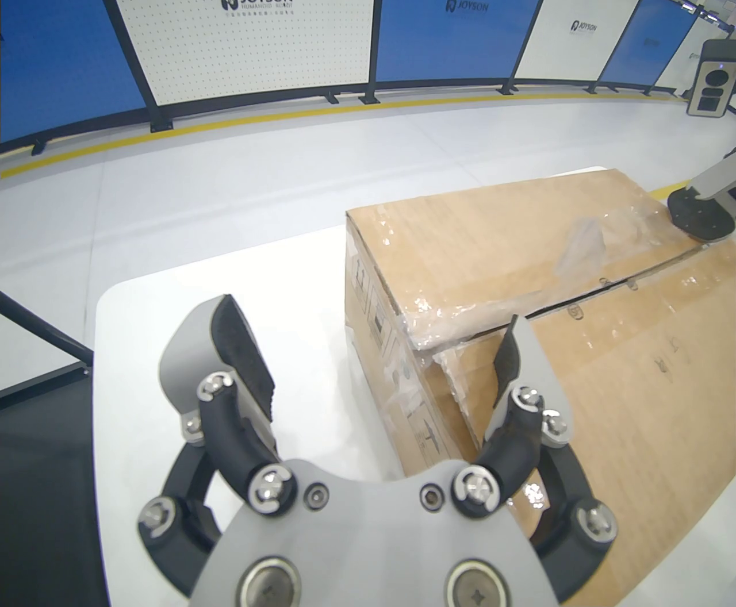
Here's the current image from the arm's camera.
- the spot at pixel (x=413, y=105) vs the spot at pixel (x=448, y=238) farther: The spot at pixel (x=413, y=105)
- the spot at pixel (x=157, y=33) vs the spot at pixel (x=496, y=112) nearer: The spot at pixel (x=157, y=33)
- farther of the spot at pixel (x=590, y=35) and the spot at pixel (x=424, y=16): The spot at pixel (x=590, y=35)
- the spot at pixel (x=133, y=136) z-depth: 1.59 m
